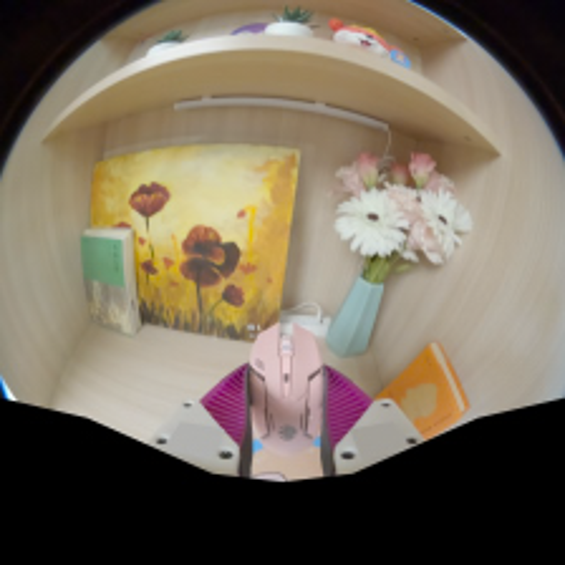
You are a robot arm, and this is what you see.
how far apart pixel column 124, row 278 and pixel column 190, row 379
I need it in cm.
24.8
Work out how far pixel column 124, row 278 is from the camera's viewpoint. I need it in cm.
37.4
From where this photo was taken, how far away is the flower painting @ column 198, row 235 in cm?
38.5
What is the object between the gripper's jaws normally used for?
Controlling a computer's pointer
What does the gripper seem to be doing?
Picking up or placing a computer mouse
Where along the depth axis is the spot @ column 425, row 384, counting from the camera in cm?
24.8
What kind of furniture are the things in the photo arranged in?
A light wooden shelf unit
